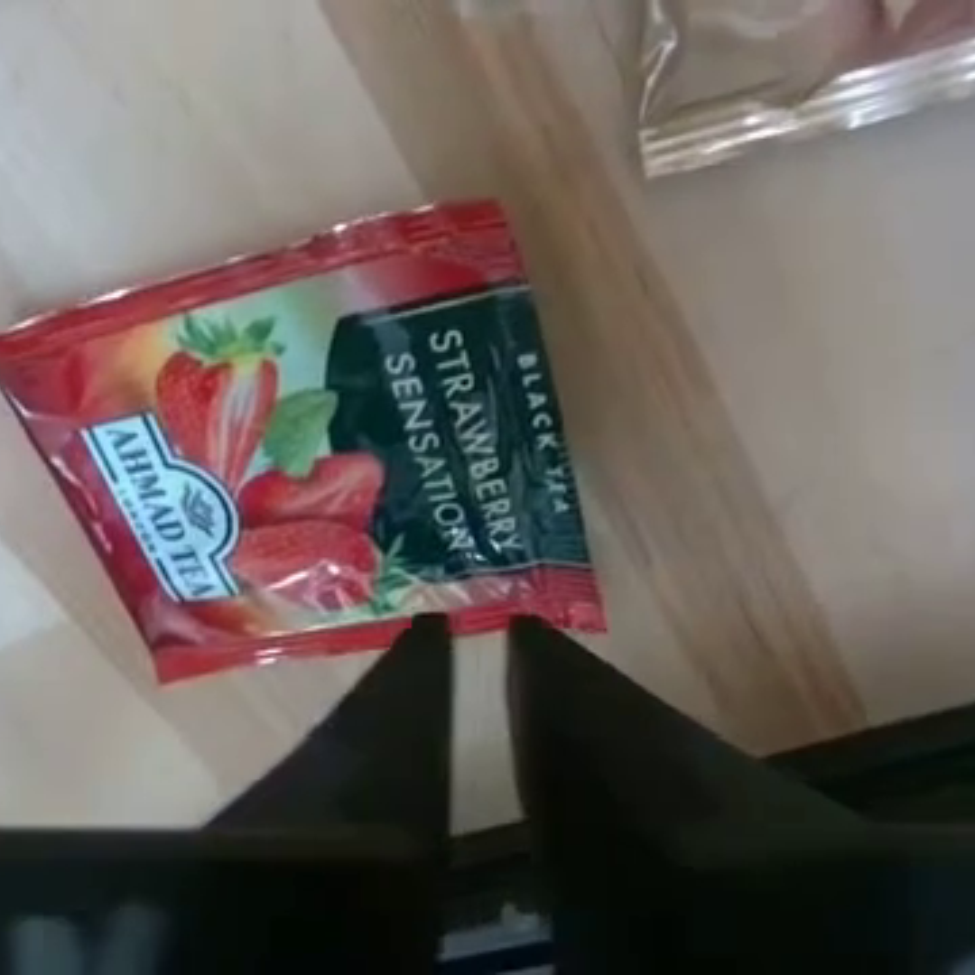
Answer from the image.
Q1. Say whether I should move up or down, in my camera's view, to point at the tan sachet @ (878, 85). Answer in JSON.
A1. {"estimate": "up"}

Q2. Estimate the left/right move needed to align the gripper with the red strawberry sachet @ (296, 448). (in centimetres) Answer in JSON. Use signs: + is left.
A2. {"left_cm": 2.4}

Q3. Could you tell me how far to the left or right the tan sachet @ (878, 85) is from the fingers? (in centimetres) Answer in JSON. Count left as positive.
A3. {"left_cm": -4.1}

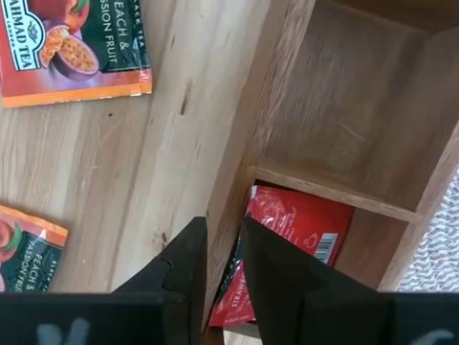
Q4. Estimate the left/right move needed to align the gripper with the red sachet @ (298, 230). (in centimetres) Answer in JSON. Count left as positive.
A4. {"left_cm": -3.2}

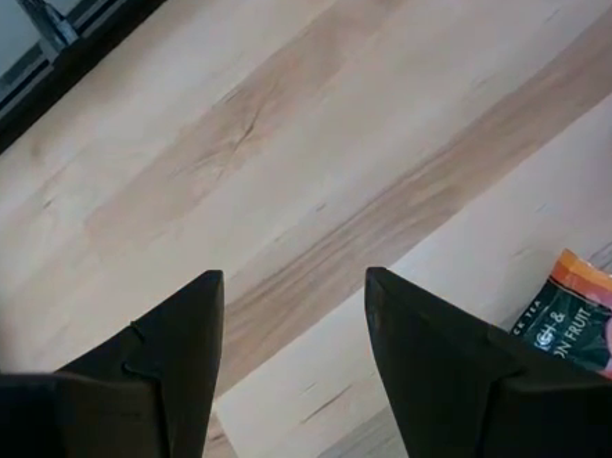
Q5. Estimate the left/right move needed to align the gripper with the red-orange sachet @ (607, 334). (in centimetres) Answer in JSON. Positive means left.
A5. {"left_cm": -11.2}

